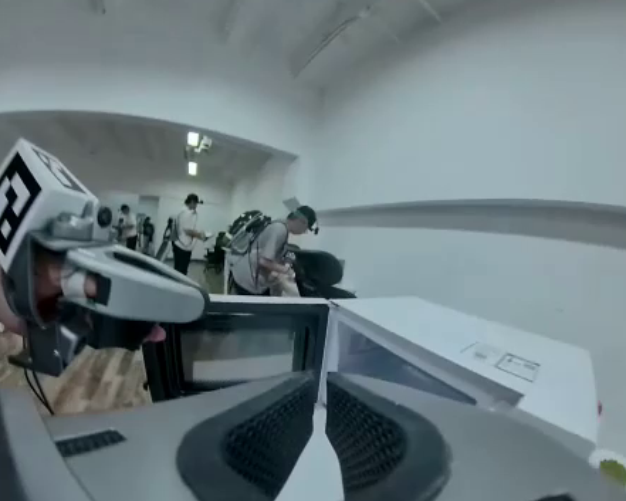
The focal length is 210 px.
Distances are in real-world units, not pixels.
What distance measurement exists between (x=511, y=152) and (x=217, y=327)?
56.53 inches

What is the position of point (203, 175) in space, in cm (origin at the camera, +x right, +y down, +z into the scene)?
(-260.3, -181.9, 477.7)

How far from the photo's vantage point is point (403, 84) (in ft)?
4.753

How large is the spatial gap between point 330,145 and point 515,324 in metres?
2.335

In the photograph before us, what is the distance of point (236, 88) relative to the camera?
2098mm

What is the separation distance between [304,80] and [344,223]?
200.0 centimetres

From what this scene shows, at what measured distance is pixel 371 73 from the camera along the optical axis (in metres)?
1.785

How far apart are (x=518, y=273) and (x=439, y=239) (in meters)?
0.539

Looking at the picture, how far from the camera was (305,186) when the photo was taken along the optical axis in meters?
2.653

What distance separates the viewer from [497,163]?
88.7cm

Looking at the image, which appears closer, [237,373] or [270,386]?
[270,386]

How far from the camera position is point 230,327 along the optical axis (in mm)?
361

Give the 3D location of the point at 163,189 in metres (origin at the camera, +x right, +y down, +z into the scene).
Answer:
(-3.455, -1.462, 4.432)

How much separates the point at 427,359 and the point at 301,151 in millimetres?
2762

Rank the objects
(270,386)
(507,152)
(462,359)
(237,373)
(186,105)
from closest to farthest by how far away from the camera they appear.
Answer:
1. (270,386)
2. (462,359)
3. (237,373)
4. (507,152)
5. (186,105)

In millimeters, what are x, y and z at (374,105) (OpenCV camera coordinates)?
(539, -1334, 1744)

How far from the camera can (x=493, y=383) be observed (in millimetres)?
149

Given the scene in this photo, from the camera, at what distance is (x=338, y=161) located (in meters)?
2.154

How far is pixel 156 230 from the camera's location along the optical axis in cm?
449.9

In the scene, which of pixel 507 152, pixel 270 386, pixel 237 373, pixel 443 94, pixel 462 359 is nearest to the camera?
pixel 270 386

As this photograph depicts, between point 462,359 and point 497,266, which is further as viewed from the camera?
point 497,266

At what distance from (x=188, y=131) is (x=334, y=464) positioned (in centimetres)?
293.6

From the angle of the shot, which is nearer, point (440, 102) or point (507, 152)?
point (507, 152)
